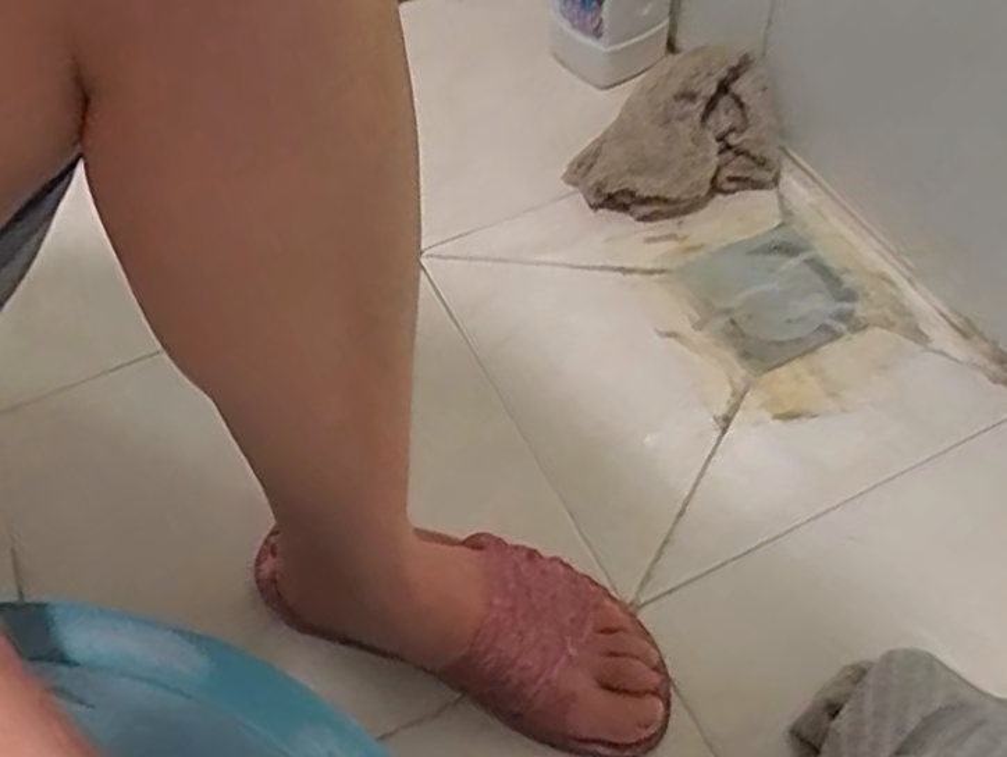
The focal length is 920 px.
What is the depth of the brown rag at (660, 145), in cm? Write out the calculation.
Edges: (566, 167), (781, 167)
True size ≈ 15.7 cm
Size in the image = 781 - 566 = 215 px
Depth = focal length * true size / size in the image = 920 * 15.7 / 215 = 67.2 cm
